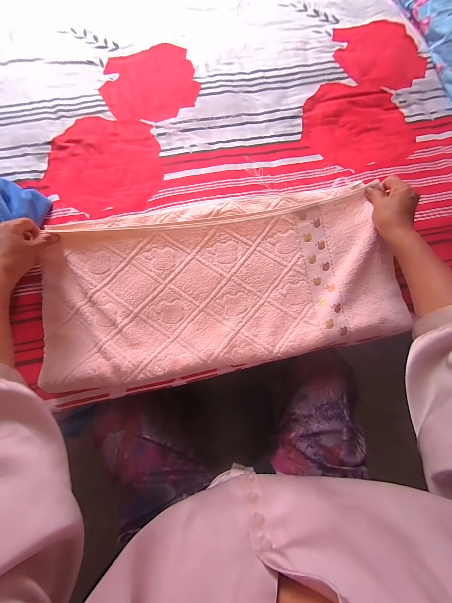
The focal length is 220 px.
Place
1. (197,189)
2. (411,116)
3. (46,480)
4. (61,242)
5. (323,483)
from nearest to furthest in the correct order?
1. (46,480)
2. (323,483)
3. (61,242)
4. (197,189)
5. (411,116)

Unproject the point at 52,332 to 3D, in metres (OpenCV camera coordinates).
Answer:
(-0.323, 0.057, 0.408)

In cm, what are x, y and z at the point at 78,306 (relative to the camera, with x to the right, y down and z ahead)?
(-28.1, 0.9, 41.8)

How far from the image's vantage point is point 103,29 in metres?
0.594

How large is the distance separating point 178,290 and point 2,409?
0.277 m

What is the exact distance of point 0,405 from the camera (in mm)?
231

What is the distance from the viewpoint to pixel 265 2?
0.628 meters

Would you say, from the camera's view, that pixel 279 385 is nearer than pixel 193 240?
No

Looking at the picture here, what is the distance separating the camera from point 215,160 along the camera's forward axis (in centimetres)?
51.0

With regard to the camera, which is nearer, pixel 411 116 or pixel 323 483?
pixel 323 483

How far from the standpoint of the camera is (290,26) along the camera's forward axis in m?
0.605

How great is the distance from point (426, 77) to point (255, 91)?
45.2cm

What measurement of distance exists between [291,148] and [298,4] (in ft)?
1.603

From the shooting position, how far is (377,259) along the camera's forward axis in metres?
0.441

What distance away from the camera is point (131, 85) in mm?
549

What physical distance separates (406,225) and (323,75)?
19.09 inches

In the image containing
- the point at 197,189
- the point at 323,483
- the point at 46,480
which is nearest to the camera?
the point at 46,480

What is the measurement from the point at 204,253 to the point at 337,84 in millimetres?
576

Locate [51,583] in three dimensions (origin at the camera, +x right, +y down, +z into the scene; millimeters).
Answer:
(-149, 242, 188)

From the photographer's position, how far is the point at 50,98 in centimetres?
54.7

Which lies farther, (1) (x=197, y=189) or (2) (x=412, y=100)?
(2) (x=412, y=100)

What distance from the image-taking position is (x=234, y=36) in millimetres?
593

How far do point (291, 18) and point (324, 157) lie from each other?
463 millimetres
